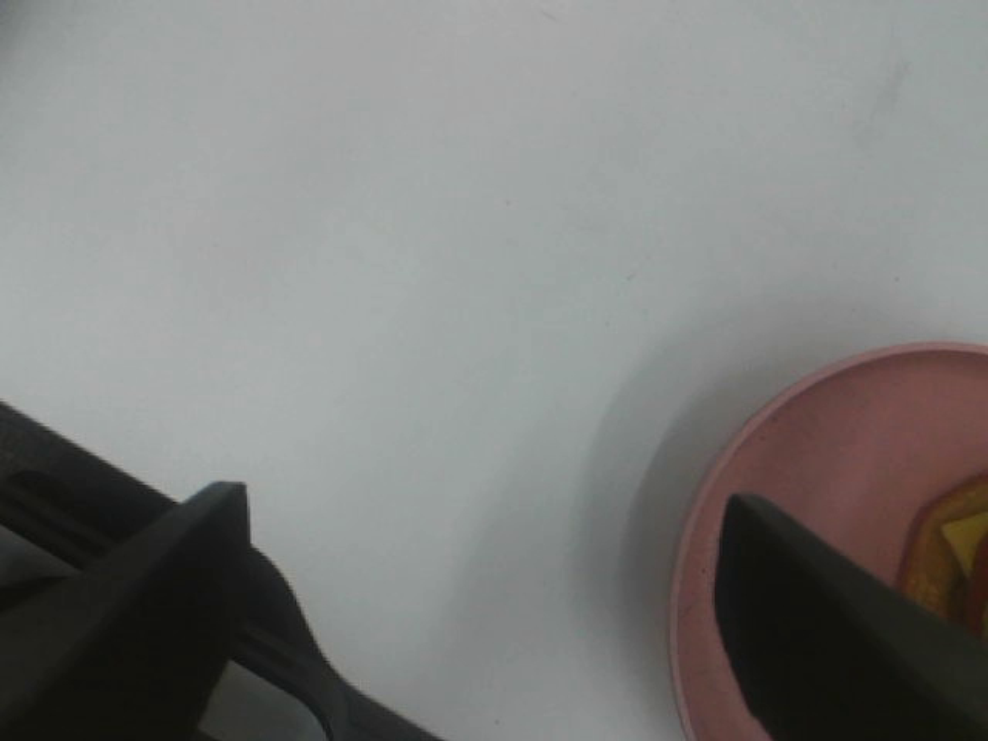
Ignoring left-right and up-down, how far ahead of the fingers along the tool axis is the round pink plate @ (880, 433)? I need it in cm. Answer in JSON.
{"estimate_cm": 16.6}
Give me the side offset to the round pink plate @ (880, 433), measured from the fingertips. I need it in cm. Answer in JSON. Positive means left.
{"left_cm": -15.4}
